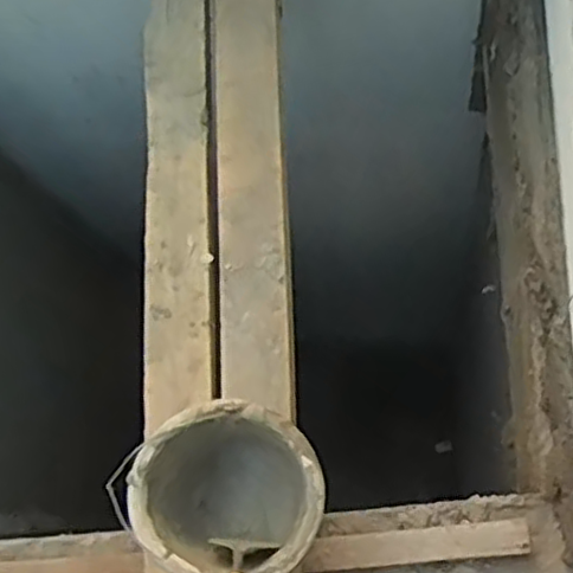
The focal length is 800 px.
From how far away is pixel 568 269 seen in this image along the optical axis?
1.225 m

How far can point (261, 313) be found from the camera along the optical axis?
126.9 centimetres

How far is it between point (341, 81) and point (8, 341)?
39.64 inches

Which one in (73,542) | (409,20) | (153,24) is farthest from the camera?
(409,20)

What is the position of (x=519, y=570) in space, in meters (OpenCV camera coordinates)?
(0.363, 0.444, 1.194)

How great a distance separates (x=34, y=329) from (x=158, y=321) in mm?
883

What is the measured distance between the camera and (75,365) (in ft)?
7.008

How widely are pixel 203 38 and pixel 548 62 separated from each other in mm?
598

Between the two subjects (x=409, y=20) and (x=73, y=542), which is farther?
(x=409, y=20)

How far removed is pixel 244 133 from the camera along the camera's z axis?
1.398 meters

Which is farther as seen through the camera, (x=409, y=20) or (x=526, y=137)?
(x=409, y=20)

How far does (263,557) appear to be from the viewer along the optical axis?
1.033 meters

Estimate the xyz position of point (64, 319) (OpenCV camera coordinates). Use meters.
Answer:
(-0.568, 0.089, 2.160)

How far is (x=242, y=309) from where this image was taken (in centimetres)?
128.9

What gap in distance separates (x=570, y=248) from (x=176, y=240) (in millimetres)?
632

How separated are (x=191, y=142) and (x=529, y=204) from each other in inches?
22.80

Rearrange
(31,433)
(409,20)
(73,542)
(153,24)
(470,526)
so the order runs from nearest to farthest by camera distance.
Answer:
(470,526), (73,542), (153,24), (409,20), (31,433)

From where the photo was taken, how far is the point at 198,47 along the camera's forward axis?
1475 mm

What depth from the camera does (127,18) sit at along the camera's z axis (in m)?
1.991

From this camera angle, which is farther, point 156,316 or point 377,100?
point 377,100

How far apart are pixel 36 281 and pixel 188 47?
0.898 metres

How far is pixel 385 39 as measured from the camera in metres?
1.833

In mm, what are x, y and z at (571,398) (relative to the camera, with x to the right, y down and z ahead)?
(441, 172, 1196)
